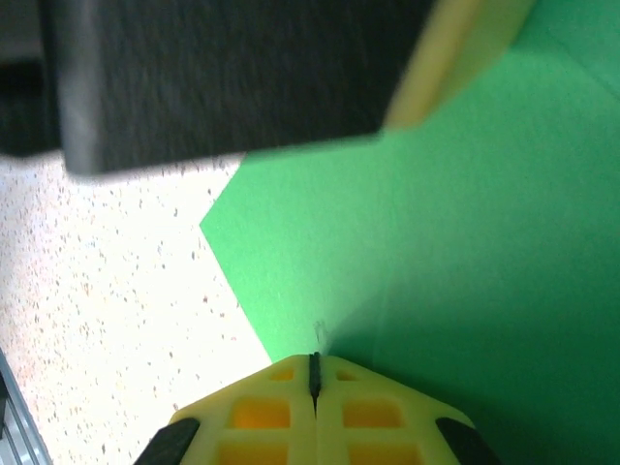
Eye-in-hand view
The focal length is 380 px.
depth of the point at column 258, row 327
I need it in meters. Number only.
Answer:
0.109
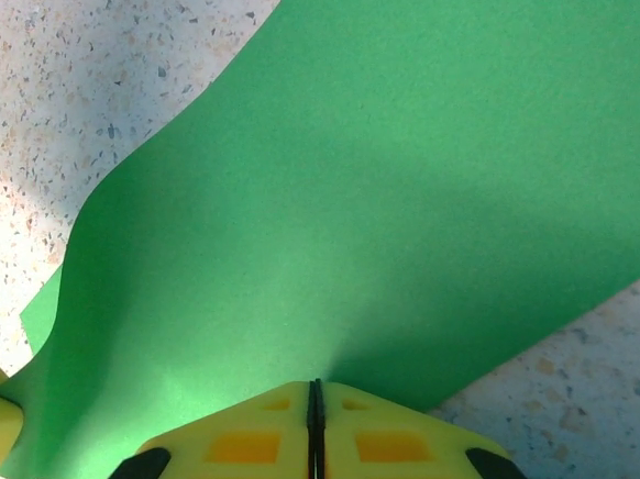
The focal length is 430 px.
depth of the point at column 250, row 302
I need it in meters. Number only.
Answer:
0.107
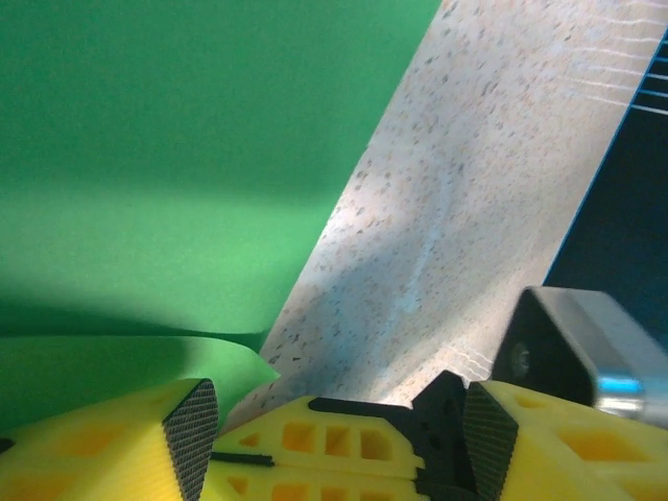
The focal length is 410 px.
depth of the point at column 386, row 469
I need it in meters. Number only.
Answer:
0.117
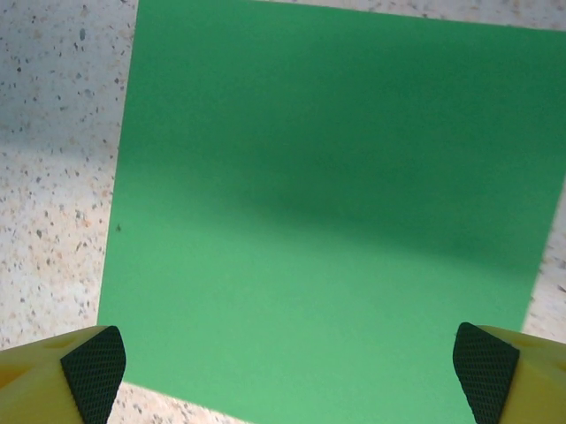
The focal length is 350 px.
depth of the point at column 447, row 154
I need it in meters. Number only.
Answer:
0.143
